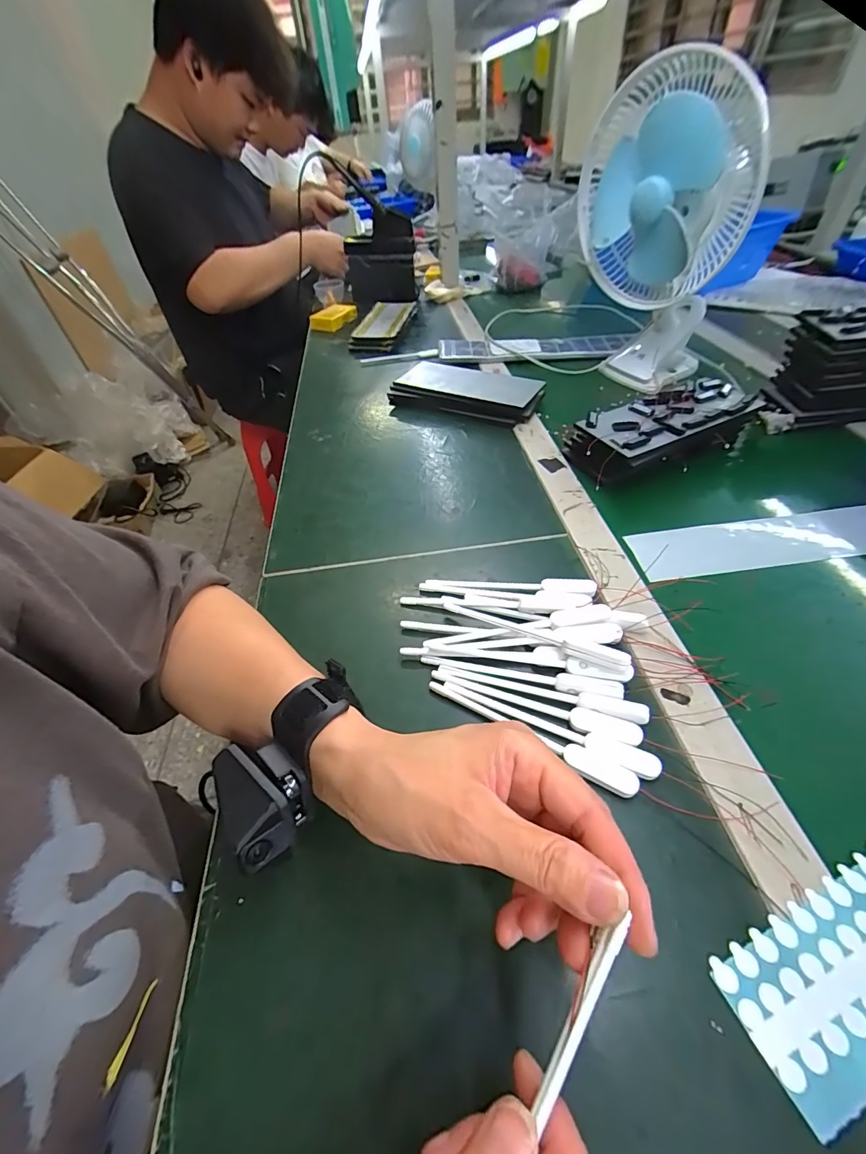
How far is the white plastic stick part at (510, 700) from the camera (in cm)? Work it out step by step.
Edges: (434, 678), (642, 738)
True span ≈ 15.1 cm
Apparent span = √((642 − 434)² + (738 − 678)²) = 216 px
Focal length ≈ 430 px
Distance from the camera = focal length × true span ÷ apparent span = 430 × 15.1 ÷ 216 = 30.1 cm
